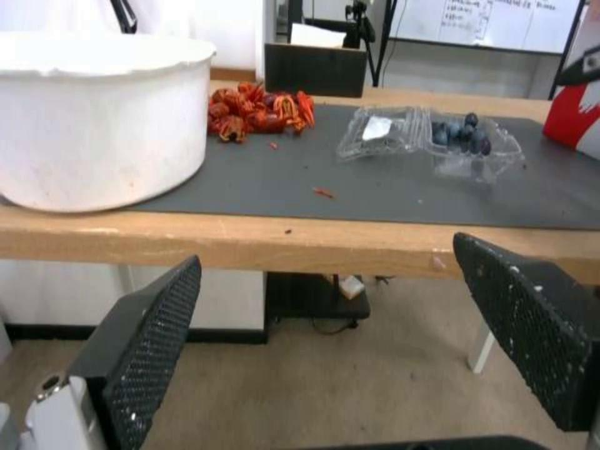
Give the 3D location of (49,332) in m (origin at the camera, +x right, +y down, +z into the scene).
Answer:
(-0.965, 0.303, 1.167)

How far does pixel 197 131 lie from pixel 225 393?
90.1 cm

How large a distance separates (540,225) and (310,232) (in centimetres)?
22.3

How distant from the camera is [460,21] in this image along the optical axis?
2487mm

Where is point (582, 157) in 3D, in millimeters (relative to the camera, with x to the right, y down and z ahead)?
(436, -82, 466)

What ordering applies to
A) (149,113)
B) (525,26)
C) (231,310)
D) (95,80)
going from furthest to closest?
(525,26) > (231,310) > (149,113) > (95,80)

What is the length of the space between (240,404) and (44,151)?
92.9 cm

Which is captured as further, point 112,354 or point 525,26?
point 525,26

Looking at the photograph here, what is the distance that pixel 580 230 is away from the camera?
290mm

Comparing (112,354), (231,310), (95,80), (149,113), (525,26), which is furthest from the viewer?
(525,26)

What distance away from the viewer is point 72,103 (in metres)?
0.208

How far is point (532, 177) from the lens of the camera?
0.387m

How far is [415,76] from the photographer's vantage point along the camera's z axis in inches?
114.19

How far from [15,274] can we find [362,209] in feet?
4.370

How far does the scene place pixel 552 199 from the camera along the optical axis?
336mm

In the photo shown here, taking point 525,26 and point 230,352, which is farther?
point 525,26

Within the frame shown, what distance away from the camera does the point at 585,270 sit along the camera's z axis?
0.846 feet

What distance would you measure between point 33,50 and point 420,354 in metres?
1.281

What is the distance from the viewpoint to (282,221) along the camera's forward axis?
0.270 metres

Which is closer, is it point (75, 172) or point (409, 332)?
point (75, 172)

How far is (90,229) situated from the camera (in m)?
0.243

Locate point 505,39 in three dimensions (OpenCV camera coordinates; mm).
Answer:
(1755, -1204, 2569)

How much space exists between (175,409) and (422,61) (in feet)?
9.570
